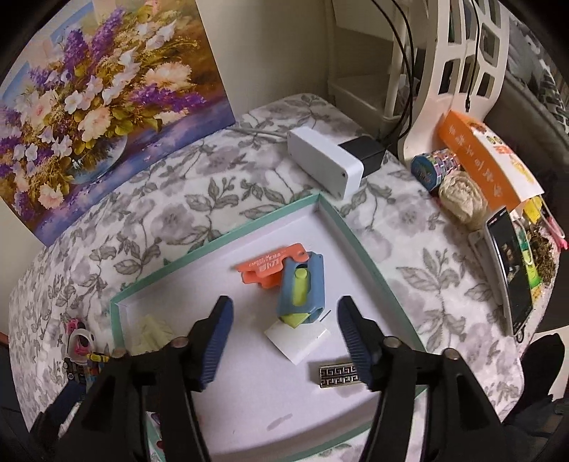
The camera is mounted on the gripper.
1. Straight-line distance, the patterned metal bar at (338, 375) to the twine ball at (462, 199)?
That's roughly 25.8 cm.
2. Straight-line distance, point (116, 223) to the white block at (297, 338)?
That's roughly 34.8 cm.
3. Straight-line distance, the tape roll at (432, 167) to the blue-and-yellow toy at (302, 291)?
That's roughly 24.7 cm.
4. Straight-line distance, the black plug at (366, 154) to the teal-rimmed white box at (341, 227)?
That's roughly 10.9 cm.
